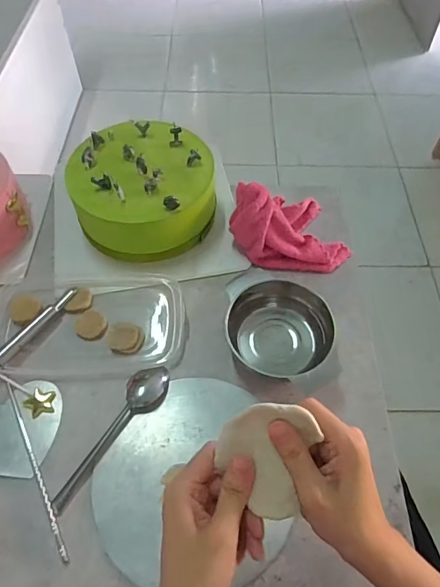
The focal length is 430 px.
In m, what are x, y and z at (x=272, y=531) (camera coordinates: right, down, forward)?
(0.052, 0.234, 0.426)

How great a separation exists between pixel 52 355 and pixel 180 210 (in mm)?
235

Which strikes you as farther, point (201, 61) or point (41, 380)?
point (201, 61)

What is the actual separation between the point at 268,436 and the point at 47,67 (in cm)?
149.5

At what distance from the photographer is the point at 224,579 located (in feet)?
0.860

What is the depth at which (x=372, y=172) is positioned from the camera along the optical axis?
1.423m

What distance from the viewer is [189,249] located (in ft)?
1.995

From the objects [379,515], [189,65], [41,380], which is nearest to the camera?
[379,515]

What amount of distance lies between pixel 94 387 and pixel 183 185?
0.275m

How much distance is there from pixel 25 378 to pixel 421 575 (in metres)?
0.427

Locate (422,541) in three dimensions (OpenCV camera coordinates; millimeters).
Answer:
(253, 308, 536)

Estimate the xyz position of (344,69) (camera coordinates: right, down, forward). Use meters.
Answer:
(0.564, -1.017, 1.906)

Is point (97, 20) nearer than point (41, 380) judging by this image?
No

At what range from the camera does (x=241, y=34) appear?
188.9 centimetres

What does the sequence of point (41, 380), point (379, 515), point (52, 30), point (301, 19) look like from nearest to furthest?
point (379, 515), point (41, 380), point (52, 30), point (301, 19)

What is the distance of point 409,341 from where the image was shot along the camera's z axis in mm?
1176

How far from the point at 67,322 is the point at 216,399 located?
211 mm

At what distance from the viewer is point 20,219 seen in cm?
59.8

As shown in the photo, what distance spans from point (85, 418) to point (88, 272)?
0.198 m

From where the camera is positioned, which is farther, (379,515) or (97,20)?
(97,20)

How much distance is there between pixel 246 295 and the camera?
50.9cm

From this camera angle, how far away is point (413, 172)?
1390 millimetres

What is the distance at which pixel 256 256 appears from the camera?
58.6 cm
